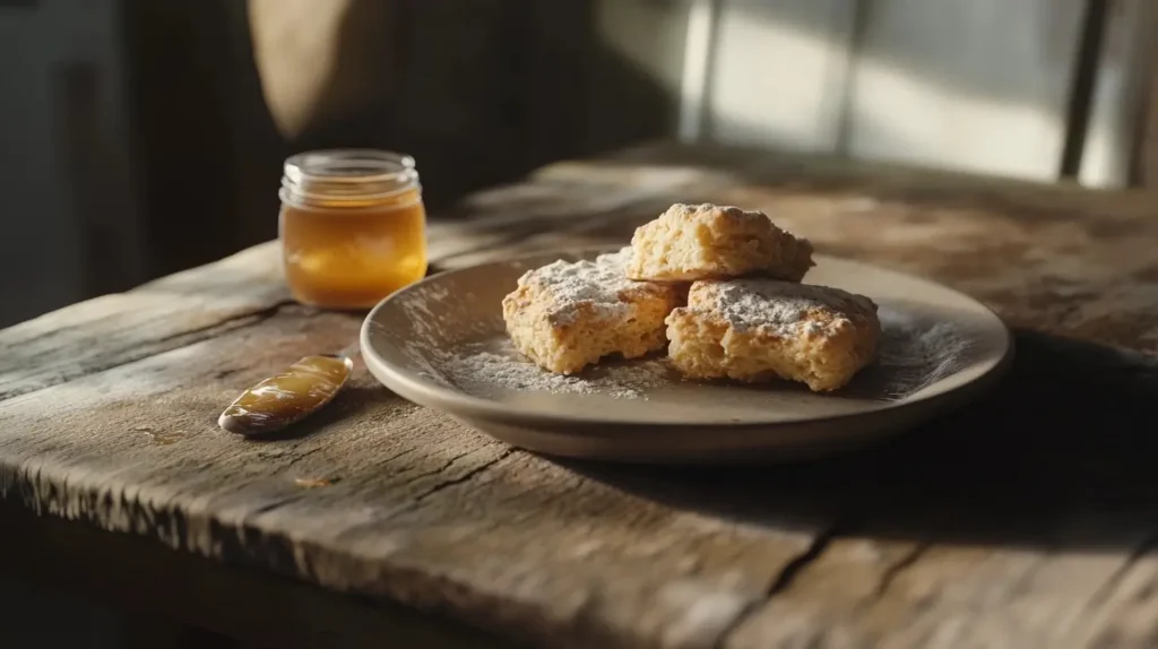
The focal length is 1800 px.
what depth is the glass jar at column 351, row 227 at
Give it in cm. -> 80.1 cm or so.
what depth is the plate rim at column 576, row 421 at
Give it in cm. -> 59.3 cm or so.
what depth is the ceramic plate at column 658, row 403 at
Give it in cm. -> 66.0 cm or so.
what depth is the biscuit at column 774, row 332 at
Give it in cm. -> 65.7 cm or so.
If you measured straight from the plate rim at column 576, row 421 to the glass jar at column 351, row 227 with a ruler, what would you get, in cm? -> Around 24.3 cm.
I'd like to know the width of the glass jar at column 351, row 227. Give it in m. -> About 0.066 m.
